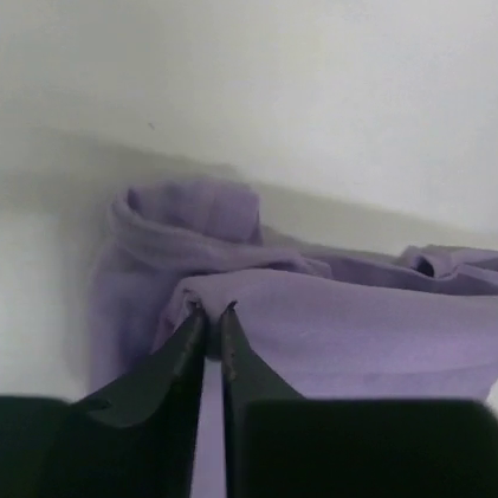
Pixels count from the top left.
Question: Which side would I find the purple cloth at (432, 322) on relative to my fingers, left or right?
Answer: For the purple cloth at (432, 322), it's right.

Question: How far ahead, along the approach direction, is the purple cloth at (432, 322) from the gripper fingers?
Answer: Estimated 4.1 centimetres.

